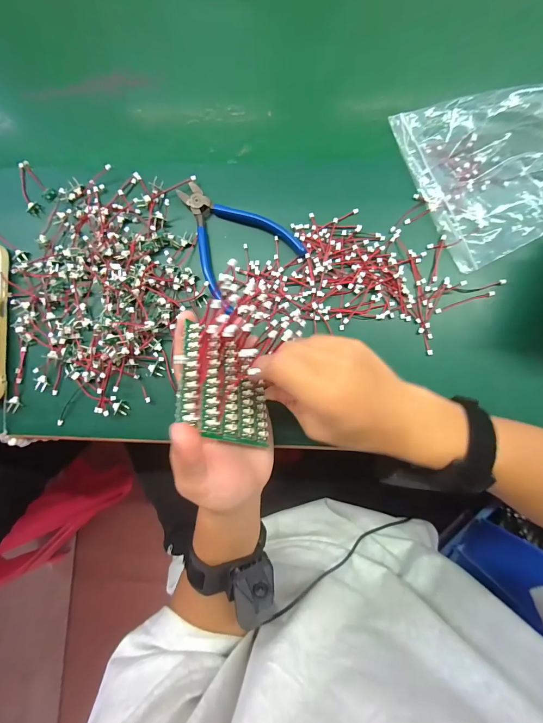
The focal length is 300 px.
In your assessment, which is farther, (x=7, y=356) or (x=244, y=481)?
(x=7, y=356)

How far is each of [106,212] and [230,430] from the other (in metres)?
0.275

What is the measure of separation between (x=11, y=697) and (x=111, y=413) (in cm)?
142.4

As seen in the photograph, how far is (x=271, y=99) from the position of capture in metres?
0.922

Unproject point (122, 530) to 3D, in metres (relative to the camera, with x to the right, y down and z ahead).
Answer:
(-0.519, 0.589, 1.059)

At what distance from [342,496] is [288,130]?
1.055 metres

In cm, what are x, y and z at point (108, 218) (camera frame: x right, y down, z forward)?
(-17.3, -15.2, 32.3)

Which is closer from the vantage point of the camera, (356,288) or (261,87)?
(356,288)

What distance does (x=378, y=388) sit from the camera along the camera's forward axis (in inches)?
8.23

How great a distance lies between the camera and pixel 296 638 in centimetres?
26.5

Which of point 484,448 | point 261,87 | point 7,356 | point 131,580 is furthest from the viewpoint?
point 131,580

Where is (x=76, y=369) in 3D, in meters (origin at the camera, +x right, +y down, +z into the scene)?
(-0.201, 0.009, 0.314)

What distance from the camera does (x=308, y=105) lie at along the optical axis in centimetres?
91.0

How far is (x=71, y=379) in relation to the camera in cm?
31.4

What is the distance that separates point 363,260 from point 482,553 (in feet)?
1.963

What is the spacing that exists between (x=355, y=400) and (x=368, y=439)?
0.103ft

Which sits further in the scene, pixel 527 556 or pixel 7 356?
pixel 527 556

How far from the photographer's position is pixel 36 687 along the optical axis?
1.010 meters

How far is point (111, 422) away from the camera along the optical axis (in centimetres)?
31.1

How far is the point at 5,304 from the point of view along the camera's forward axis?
0.323 m

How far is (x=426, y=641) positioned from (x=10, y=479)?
2.321 feet

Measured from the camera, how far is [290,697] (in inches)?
8.98

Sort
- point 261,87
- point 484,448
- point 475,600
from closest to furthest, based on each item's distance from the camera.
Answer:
point 484,448
point 475,600
point 261,87
